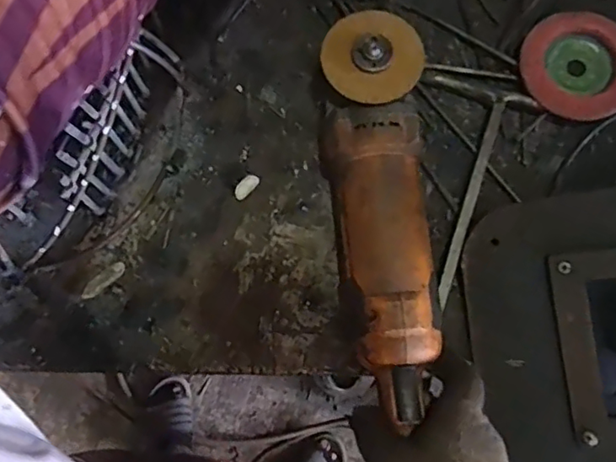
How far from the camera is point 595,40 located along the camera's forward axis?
1.565 ft

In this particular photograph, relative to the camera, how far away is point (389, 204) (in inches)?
16.00

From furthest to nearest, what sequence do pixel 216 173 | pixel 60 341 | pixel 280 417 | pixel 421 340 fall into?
pixel 280 417 > pixel 216 173 > pixel 60 341 > pixel 421 340

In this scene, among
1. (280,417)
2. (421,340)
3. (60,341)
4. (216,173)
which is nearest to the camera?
(421,340)

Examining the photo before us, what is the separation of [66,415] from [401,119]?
3.688 feet

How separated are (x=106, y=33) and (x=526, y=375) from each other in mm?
358

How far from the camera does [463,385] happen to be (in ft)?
1.24

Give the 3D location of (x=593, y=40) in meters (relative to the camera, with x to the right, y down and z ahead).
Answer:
(0.236, -0.158, 0.478)

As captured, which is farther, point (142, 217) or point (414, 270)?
point (142, 217)

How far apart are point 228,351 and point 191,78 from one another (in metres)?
0.23

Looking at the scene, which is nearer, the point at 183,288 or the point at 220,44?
the point at 183,288

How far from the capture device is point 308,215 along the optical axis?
468 millimetres

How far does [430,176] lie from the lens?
47.9 cm

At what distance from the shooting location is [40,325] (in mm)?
430

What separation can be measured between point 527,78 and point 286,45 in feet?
0.68

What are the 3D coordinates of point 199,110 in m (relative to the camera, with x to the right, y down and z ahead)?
(-0.094, -0.104, 0.487)

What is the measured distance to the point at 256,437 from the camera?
1269mm

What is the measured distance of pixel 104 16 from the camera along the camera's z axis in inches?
10.48

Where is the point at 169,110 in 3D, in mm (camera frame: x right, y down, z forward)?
(-119, -104, 484)

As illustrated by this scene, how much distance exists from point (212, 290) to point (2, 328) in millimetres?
161

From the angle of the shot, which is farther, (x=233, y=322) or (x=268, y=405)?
(x=268, y=405)

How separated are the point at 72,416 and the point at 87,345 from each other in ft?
3.07

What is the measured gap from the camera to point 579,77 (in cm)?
48.4
